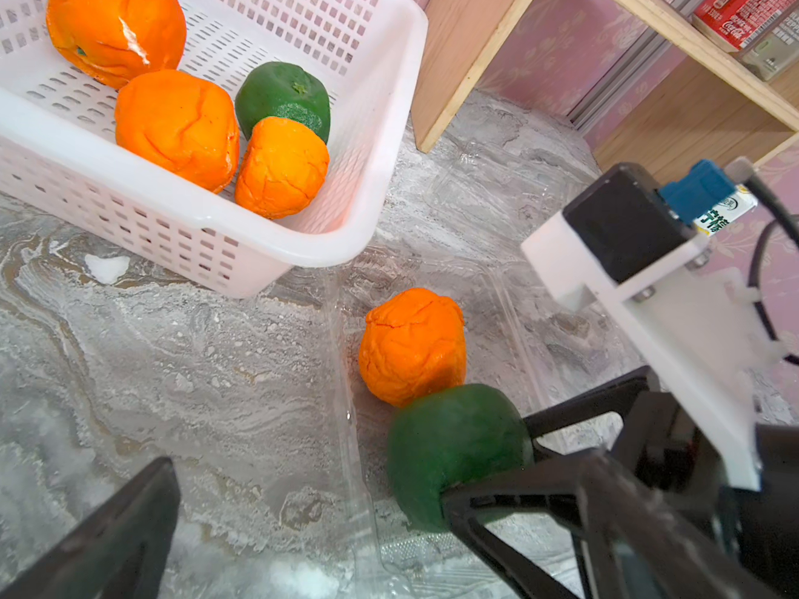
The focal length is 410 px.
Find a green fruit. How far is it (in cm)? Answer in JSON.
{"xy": [460, 438], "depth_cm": 18.7}
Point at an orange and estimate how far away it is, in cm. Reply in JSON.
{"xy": [116, 24], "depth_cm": 24.6}
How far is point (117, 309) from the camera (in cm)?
21.6
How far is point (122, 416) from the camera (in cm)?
19.0
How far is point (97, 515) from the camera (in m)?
0.074
